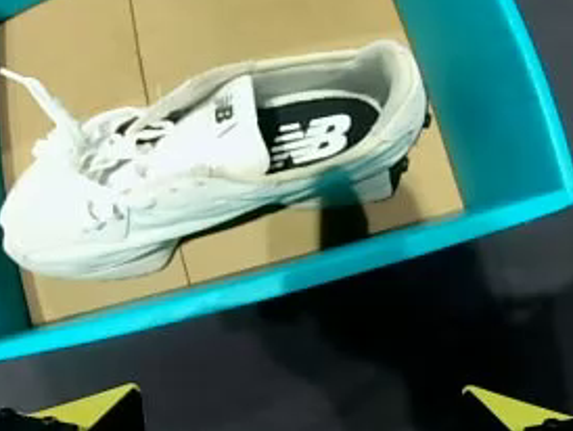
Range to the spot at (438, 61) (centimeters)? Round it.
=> The camera depth at the spot at (438, 61) is 28cm.
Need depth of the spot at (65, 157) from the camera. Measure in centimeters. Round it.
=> The distance between the lens and the spot at (65, 157) is 22cm.
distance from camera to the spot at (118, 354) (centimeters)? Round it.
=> From where the picture was taken, the spot at (118, 354) is about 31cm away.
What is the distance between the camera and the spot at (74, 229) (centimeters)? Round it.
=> The spot at (74, 229) is at a depth of 24cm.
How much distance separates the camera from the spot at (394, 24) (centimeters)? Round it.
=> The camera is separated from the spot at (394, 24) by 32cm.
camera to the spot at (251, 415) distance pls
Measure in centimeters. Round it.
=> The camera's distance to the spot at (251, 415) comes out to 31cm.
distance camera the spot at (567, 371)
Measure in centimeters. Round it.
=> The z-distance from the camera to the spot at (567, 371) is 30cm.
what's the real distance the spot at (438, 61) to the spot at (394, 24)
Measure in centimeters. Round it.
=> The spot at (438, 61) and the spot at (394, 24) are 6cm apart.
